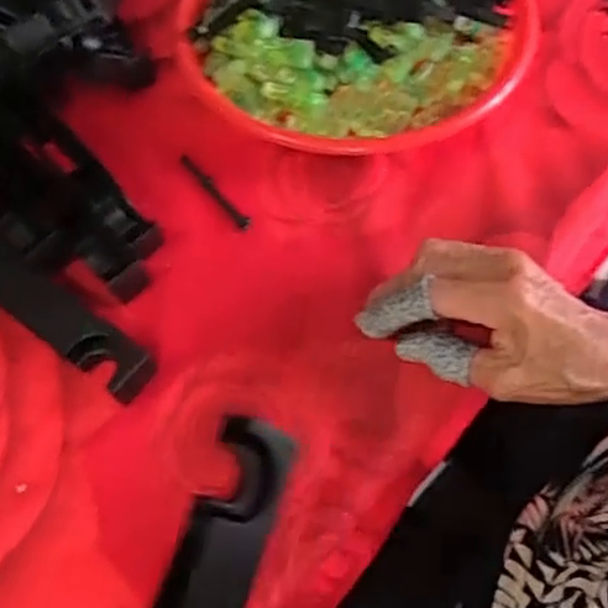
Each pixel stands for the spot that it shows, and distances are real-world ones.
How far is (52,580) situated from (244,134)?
0.282m

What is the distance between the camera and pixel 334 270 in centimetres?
45.6

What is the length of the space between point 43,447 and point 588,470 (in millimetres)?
319

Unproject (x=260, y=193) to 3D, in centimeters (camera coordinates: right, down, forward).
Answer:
(-2.8, -7.3, 47.3)

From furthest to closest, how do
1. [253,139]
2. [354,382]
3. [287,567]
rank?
[253,139] → [354,382] → [287,567]

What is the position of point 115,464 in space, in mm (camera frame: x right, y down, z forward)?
(-102, 86, 406)

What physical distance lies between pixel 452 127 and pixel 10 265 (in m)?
0.296

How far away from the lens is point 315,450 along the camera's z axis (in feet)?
1.322

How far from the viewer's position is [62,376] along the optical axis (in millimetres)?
433

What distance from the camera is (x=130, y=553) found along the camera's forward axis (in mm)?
385

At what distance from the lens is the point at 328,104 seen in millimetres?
488

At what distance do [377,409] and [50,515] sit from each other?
0.186 metres

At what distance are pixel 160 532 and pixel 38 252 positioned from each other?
0.191m

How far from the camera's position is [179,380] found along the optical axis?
42.3 centimetres

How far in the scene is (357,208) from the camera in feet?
1.541

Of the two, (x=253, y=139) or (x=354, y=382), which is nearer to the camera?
(x=354, y=382)

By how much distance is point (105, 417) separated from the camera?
420 millimetres

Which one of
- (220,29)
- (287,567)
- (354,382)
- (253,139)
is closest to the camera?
(287,567)

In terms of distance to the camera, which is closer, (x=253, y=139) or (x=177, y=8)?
(x=253, y=139)

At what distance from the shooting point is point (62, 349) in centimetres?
43.9

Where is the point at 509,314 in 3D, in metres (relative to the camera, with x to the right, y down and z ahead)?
(0.102, 0.005, 0.363)

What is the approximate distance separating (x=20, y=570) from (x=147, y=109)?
0.313 m

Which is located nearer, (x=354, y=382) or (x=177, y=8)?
(x=354, y=382)
